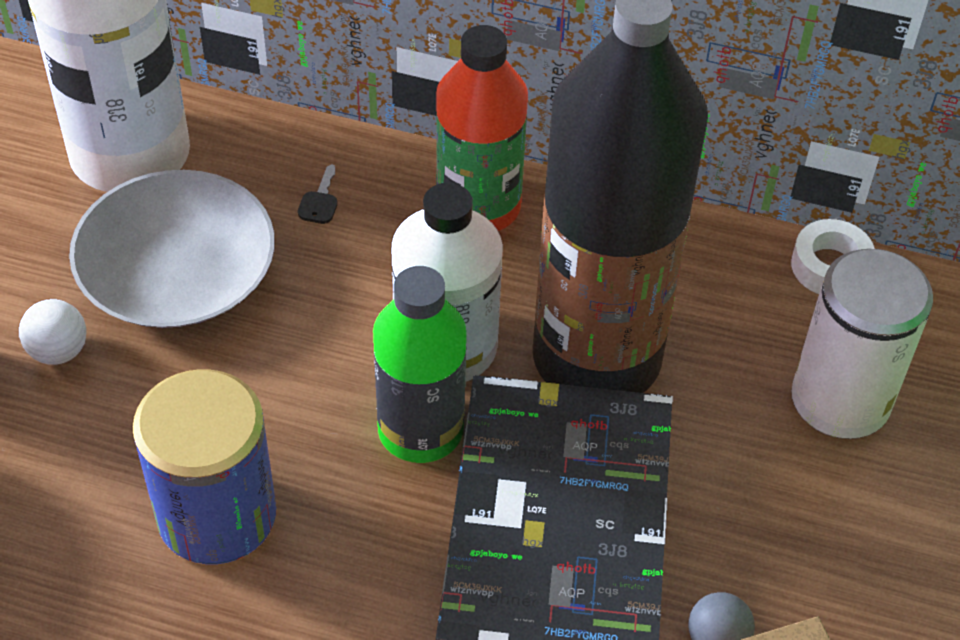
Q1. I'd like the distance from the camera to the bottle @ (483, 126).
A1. 1.102 m.

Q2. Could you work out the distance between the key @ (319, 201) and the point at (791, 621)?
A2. 0.446 m.

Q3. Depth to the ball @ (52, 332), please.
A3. 1.082 m.

